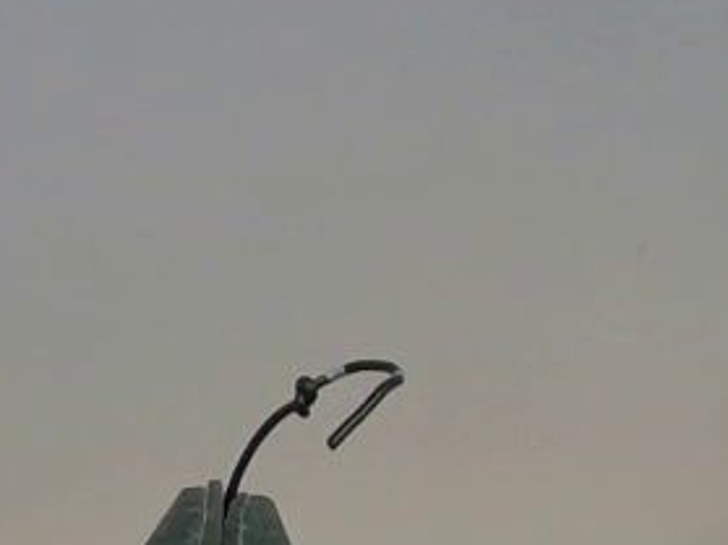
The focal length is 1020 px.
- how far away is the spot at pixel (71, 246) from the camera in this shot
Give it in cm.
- 51 cm
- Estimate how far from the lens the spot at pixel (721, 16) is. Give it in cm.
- 50 cm
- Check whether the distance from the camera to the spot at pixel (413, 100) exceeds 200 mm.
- yes
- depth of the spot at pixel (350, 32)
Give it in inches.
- 18 in
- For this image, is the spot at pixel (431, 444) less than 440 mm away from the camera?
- no
